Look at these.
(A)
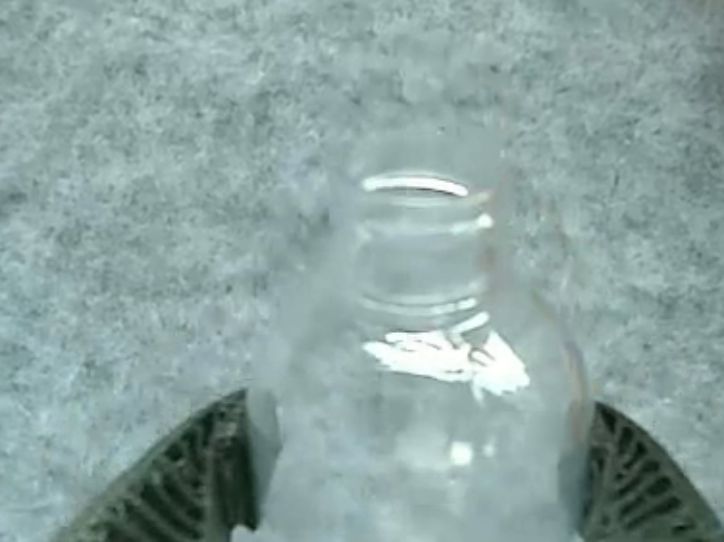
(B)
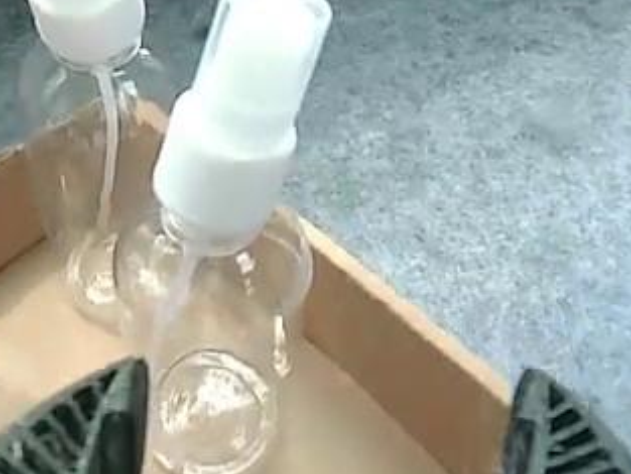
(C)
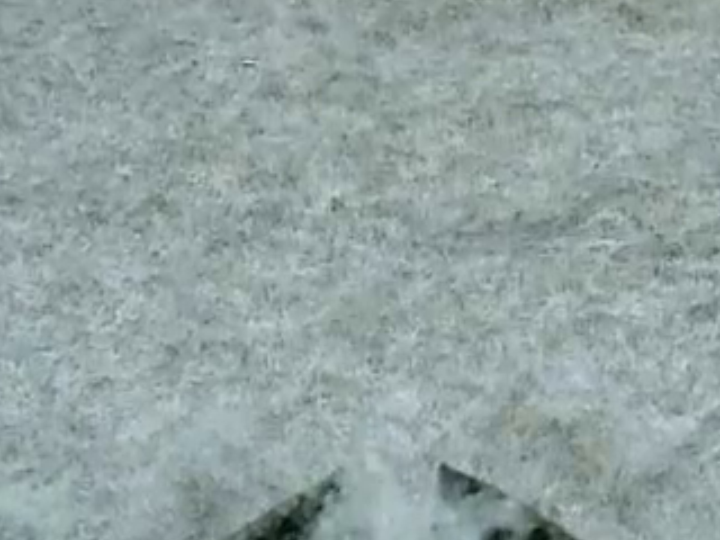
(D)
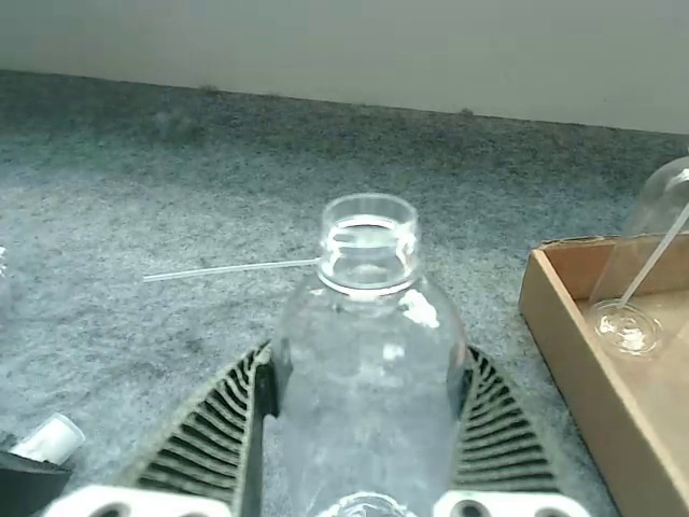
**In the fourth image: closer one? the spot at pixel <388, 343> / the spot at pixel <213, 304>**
Going with the spot at pixel <388, 343>.

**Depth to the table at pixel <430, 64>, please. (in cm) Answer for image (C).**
I'd estimate 22.9 centimeters.

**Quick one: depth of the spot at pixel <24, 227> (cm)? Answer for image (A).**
About 18.3 centimeters.

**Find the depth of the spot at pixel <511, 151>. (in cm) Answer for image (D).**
Estimated at 38.3 centimeters.

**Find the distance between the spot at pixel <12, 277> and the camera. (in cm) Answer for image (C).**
Close to 20.6 centimeters.

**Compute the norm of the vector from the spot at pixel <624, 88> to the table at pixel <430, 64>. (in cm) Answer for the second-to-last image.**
Around 4.3 centimeters, point to point.

